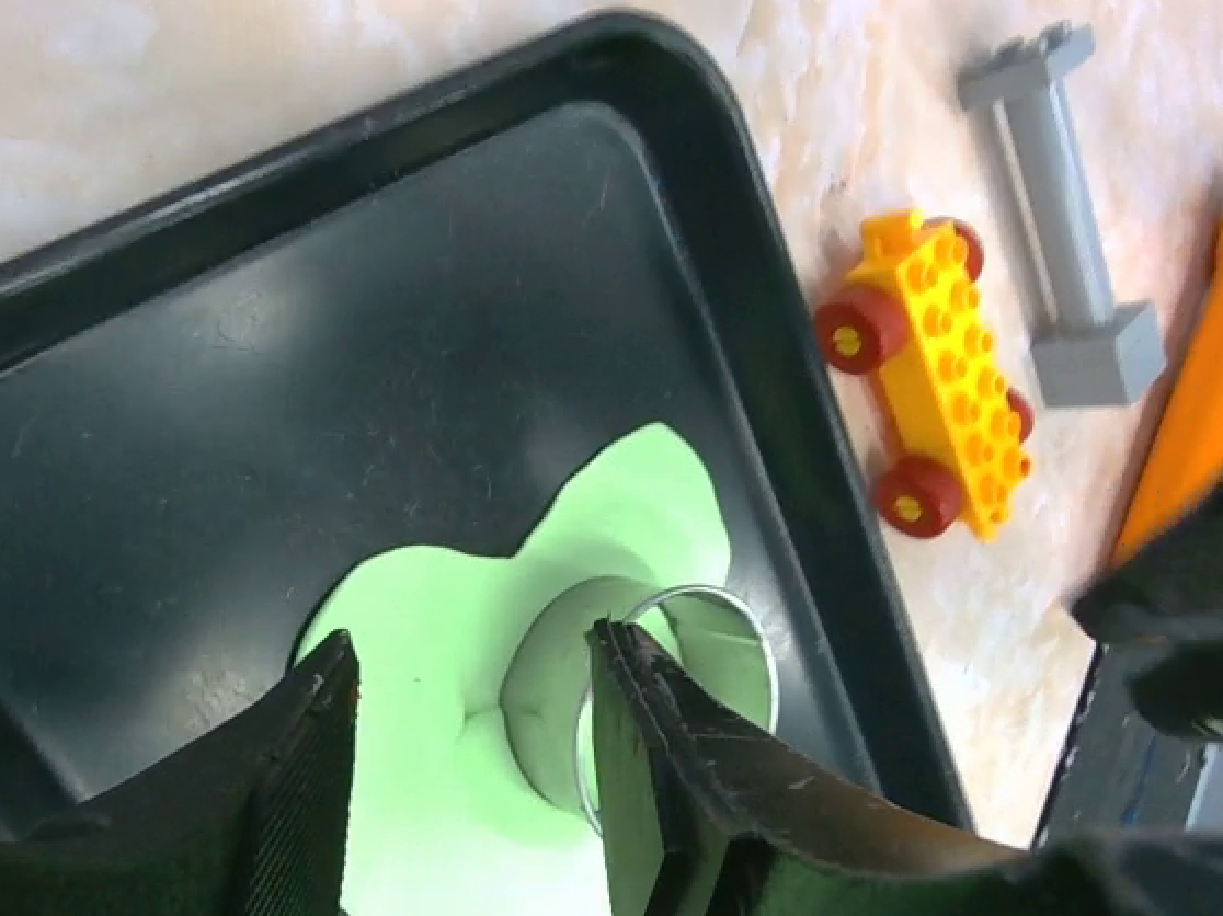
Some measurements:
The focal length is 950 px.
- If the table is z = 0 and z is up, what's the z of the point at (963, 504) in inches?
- 1.0 inches
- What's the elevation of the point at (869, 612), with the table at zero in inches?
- 0.7 inches
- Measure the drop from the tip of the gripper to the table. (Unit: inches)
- 3.4 inches
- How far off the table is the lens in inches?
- 8.3 inches
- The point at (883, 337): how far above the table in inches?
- 1.0 inches
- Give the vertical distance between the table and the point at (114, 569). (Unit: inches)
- 0.0 inches
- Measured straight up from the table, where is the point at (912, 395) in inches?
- 0.7 inches
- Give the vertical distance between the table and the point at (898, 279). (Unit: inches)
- 1.0 inches
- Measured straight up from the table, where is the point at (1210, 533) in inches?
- 5.4 inches
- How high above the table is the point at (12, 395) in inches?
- 0.0 inches
